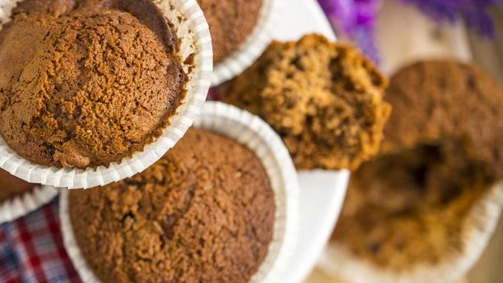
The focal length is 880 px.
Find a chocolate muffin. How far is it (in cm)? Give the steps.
Pixel: (180, 225)
Endpoints: (87, 261), (270, 188)
Size in the image = √((270 − 87)² + (261 − 188)²) = 197 px
True size ≈ 6.0 cm
Distance = focal length × true size / size in the image = 880 × 6.0 / 197 = 26.8 cm
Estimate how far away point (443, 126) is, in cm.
35.6
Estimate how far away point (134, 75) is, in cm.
22.9
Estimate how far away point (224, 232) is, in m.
0.267
